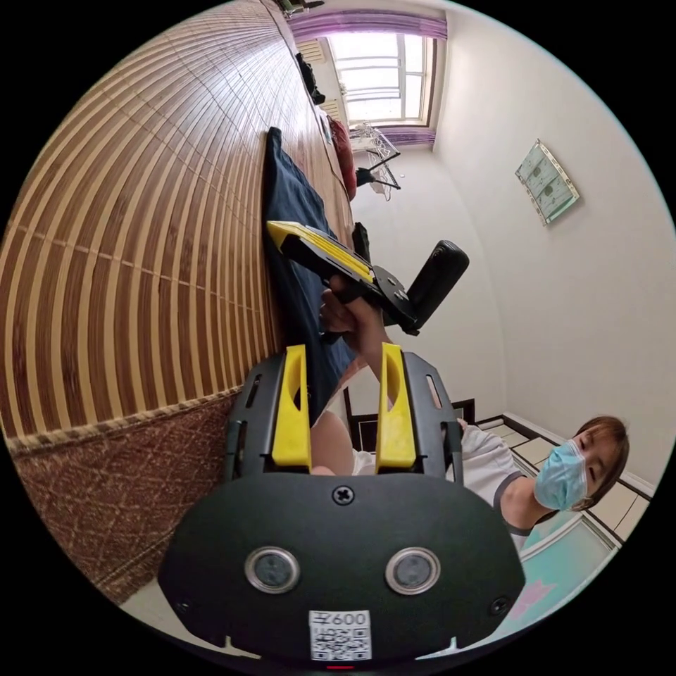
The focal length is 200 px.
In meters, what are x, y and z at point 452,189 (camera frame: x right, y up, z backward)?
(2.457, 3.370, -3.183)

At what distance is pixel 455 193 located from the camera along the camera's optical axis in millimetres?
3177

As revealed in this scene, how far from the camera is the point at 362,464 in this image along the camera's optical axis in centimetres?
74.7

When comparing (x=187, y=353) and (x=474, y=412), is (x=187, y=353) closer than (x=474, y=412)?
Yes

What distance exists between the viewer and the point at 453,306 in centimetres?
331.4

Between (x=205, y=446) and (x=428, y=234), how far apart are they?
4.336 meters

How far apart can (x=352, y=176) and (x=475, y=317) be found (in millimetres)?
3165

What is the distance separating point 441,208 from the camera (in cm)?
327.3

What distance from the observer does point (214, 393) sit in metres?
0.134

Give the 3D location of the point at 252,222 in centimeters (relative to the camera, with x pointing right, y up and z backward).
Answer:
(-11.3, 15.5, -21.3)

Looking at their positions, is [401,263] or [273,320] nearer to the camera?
[273,320]

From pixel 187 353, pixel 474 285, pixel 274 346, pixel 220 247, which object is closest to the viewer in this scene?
pixel 187 353

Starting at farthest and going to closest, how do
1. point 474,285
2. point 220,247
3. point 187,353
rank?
point 474,285
point 220,247
point 187,353

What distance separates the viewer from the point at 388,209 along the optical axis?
3.468 metres

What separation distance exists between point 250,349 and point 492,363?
14.119ft

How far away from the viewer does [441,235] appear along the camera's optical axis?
328.6 cm

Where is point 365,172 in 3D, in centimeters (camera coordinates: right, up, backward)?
(44.2, 297.4, -271.3)

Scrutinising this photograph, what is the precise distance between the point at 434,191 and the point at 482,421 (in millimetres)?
4935

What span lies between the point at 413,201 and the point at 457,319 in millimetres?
2575

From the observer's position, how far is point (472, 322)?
325.1cm

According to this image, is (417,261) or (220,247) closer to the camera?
(220,247)

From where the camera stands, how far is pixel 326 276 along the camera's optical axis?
29.2 centimetres

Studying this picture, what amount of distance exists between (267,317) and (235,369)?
0.315 ft
